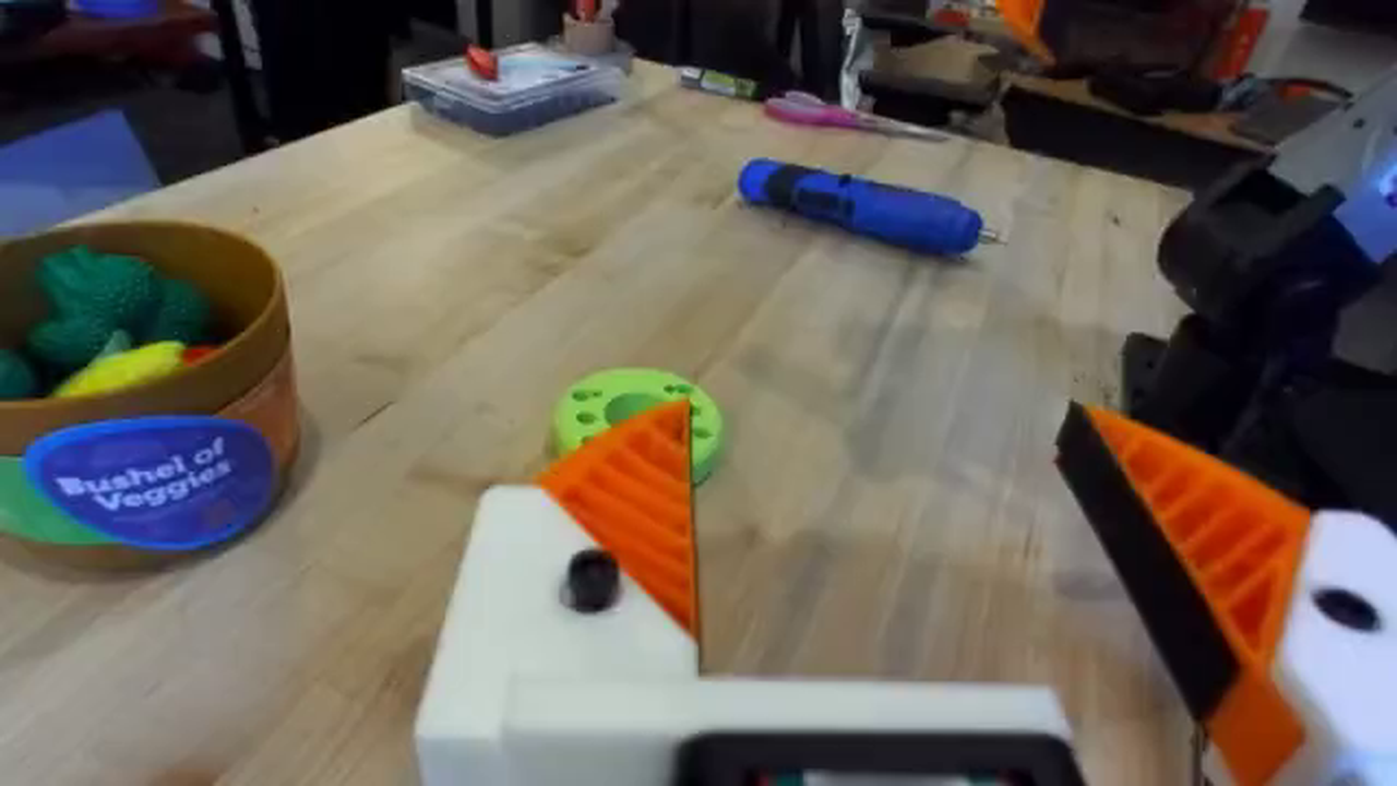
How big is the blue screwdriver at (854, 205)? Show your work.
True span ≈ 20.7 cm
Opposite edges: (738, 176), (981, 237)
Span in pixels = √((981 − 738)² + (237 − 176)²) = 251 px
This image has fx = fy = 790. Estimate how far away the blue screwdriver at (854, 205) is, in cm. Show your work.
Distance = focal length × true span / span in pixels = 790 × 20.7 / 251 = 65.2 cm
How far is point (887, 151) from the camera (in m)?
0.859
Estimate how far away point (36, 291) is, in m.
0.346
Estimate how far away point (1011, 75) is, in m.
1.868
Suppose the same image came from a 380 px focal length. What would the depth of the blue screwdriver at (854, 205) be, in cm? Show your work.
Distance = focal length × true span / span in pixels = 380 × 20.7 / 251 = 31.3 cm
